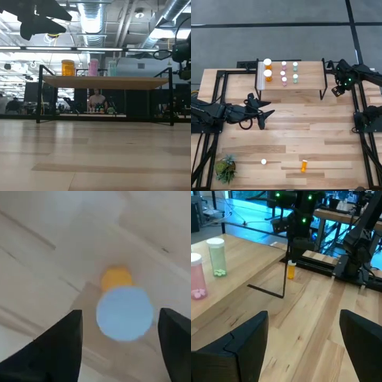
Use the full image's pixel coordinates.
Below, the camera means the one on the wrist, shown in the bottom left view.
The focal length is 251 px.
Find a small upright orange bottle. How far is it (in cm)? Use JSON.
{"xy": [123, 311], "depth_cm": 11.3}
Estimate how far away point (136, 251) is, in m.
0.167
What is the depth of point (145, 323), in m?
0.113
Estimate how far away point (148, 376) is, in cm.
19.1
